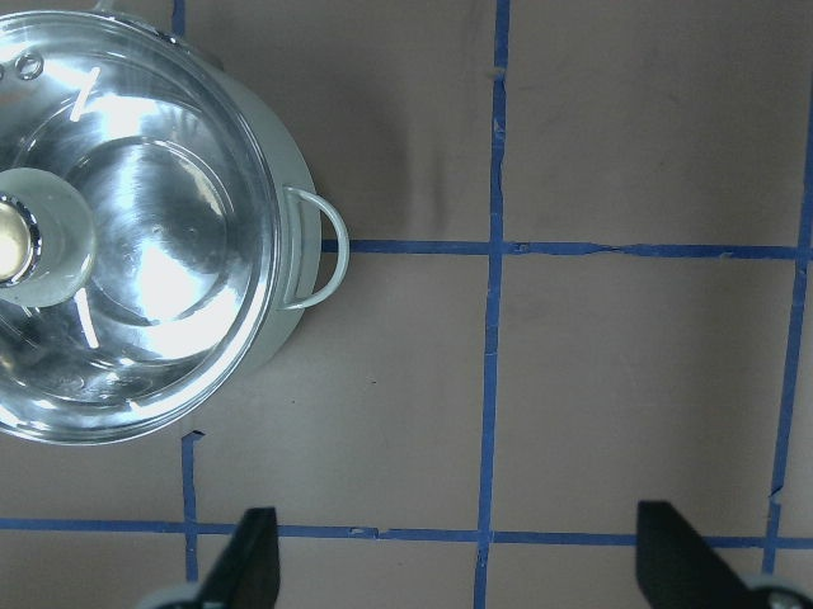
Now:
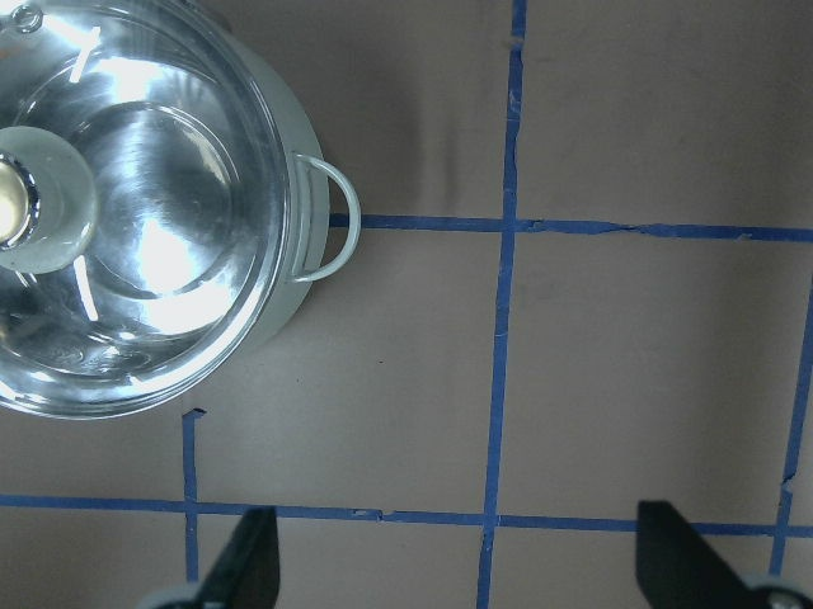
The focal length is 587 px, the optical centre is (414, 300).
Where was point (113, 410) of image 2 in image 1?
[114, 435]
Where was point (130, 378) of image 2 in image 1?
[129, 404]
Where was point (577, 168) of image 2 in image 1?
[561, 191]
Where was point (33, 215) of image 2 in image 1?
[35, 252]
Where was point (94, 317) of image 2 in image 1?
[95, 345]
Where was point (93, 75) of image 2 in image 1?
[92, 113]
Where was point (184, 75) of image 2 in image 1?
[179, 110]
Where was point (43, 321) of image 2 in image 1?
[46, 351]
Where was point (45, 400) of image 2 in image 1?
[47, 427]
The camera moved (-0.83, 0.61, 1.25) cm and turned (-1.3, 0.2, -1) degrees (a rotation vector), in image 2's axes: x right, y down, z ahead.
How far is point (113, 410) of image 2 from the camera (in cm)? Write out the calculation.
Match in image 1: (114, 435)
Lens distortion: small
Corrected for the turn = (114, 435) rotated by (1.3, -0.2, 1) degrees = (111, 416)
Disparity in y = 416 − 410 = 6 px, too small to triangulate
Estimated depth ≈ 33.6 cm
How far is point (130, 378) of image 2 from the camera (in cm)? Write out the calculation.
Match in image 1: (129, 404)
Lens distortion: small
Corrected for the turn = (129, 404) rotated by (1.3, -0.2, 1) degrees = (126, 385)
Disparity in y = 385 − 378 = 7 px, too small to triangulate
Estimated depth ≈ 33.8 cm
